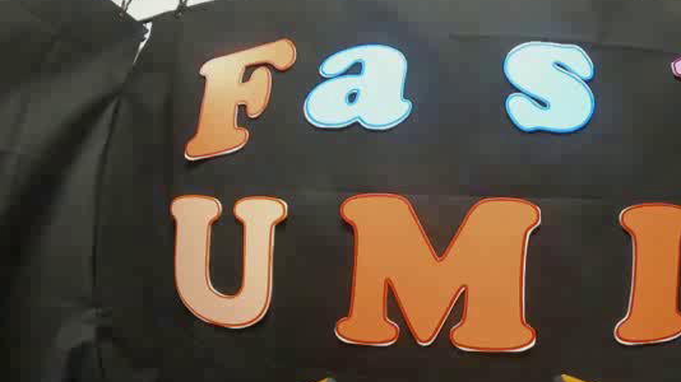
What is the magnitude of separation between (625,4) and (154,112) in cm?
115.1

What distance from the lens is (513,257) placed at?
0.637 m

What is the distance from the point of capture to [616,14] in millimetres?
669

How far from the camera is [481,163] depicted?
0.693 m

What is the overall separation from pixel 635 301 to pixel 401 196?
0.468m

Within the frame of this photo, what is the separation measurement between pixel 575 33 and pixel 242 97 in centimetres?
72.3

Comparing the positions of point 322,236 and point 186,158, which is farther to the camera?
point 186,158

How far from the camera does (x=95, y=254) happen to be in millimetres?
961

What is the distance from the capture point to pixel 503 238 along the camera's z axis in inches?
25.56

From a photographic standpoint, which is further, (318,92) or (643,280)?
(318,92)

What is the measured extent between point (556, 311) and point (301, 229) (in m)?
0.486

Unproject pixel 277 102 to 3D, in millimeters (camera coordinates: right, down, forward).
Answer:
(-141, -213, 870)

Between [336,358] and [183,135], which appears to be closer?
[336,358]

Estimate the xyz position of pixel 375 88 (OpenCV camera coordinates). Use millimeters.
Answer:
(61, -229, 794)

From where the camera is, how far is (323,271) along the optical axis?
0.751m

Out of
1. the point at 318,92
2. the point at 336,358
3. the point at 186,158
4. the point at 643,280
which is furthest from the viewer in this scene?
the point at 186,158

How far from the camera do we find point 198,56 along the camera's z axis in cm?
99.1

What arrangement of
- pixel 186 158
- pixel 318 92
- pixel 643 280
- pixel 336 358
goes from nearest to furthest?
1. pixel 643 280
2. pixel 336 358
3. pixel 318 92
4. pixel 186 158

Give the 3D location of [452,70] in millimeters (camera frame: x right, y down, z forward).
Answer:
(203, -268, 751)

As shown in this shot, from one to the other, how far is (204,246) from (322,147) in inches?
13.82

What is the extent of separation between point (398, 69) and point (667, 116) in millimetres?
538

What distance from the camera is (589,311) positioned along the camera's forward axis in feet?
1.900

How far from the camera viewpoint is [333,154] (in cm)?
79.4
